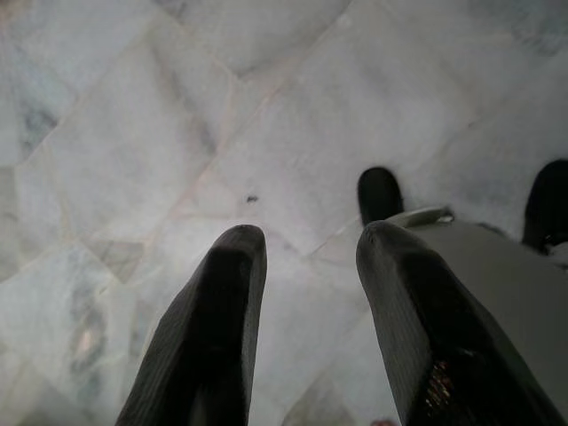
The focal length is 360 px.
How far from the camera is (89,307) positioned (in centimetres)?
78.5

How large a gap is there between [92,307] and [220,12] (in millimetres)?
653

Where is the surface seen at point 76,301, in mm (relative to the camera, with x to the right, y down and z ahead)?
(-457, 192, 790)

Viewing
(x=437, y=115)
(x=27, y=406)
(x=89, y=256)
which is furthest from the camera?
(x=27, y=406)

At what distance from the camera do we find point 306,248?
0.664 meters

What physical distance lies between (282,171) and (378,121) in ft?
0.612

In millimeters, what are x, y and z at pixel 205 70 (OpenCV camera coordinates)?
(-145, -260, 653)

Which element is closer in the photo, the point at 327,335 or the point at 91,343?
the point at 327,335

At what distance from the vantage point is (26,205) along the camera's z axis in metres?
0.777

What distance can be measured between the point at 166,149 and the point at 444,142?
49.9 cm

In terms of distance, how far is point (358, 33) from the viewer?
596mm

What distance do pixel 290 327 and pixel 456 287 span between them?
0.660m

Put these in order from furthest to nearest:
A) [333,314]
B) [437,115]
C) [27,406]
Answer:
[27,406] → [333,314] → [437,115]

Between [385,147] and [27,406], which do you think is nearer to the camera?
[385,147]

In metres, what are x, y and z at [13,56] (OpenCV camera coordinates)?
(-0.548, -0.318, 0.728)

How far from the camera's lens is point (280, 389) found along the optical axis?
718 millimetres

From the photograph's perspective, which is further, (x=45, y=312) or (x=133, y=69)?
(x=45, y=312)

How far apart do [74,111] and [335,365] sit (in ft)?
2.347

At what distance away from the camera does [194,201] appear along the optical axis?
27.27 inches

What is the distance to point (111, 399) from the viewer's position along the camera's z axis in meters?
0.816

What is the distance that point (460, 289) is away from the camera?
0.214ft

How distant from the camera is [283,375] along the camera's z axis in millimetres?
711

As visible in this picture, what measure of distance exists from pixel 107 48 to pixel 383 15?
1.669 ft
